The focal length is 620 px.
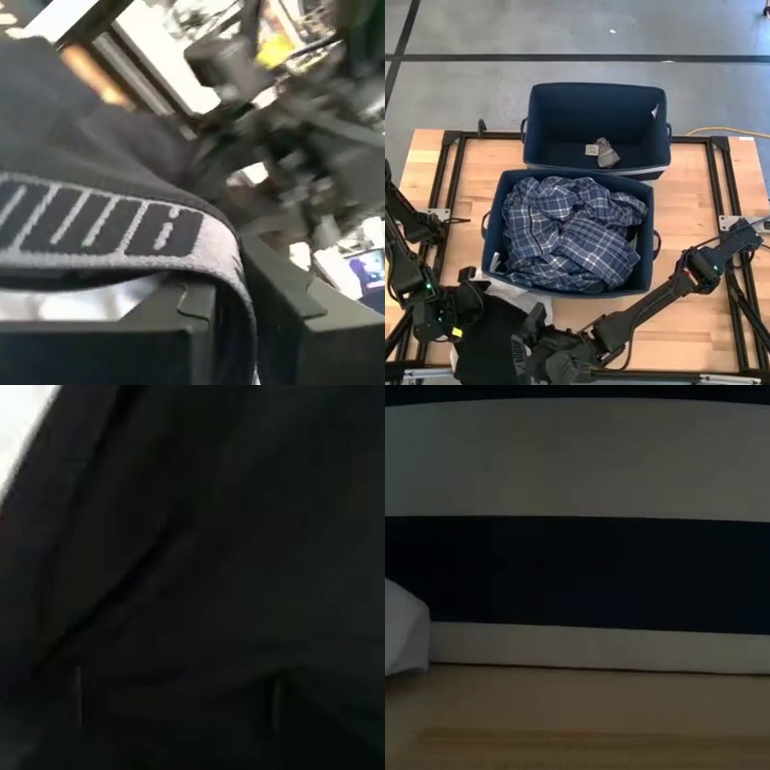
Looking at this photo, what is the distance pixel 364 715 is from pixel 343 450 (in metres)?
0.049

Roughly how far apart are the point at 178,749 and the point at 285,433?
5.9 cm

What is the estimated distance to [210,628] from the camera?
4.30 inches

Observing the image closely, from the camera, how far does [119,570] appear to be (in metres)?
0.105

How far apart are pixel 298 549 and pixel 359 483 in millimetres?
16

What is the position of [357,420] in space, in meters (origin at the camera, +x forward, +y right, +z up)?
(0.114, 0.028, 0.028)

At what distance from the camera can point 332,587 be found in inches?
4.43

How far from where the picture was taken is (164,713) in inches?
4.28

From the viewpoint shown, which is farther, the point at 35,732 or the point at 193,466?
the point at 193,466

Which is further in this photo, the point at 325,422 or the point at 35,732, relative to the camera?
the point at 325,422

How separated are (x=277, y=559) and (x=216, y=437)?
2.4cm

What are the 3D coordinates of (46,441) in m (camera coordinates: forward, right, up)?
(0.095, -0.023, 0.021)

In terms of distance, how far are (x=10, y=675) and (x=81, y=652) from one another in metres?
0.013

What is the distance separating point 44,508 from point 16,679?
0.093ft

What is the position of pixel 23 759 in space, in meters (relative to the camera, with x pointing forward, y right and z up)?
(0.068, -0.019, -0.021)

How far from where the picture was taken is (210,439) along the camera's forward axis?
109mm

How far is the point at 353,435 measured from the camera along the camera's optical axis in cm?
11.4

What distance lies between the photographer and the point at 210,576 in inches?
4.36

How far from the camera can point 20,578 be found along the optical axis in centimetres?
9.6

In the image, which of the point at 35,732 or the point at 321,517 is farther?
the point at 321,517

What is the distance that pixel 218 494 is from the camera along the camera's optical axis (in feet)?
0.363
